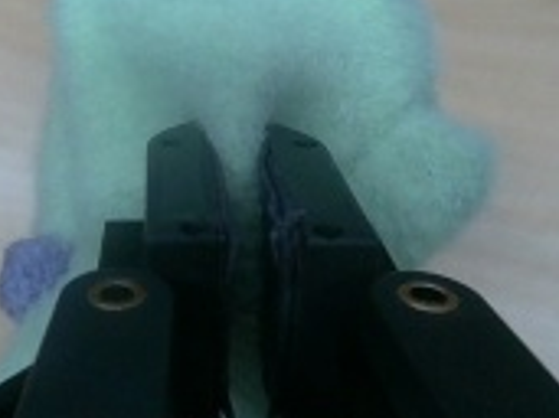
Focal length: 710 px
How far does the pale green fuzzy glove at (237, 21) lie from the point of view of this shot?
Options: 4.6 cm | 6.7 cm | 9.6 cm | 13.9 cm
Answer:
9.6 cm
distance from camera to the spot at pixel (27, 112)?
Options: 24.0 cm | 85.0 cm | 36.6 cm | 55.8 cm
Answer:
24.0 cm
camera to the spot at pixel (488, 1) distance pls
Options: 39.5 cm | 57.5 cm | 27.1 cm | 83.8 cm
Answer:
27.1 cm
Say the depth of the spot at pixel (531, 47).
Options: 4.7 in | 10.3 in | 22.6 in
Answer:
10.3 in
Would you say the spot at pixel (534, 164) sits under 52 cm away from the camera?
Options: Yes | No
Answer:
Yes
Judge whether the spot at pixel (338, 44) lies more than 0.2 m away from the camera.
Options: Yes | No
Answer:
No
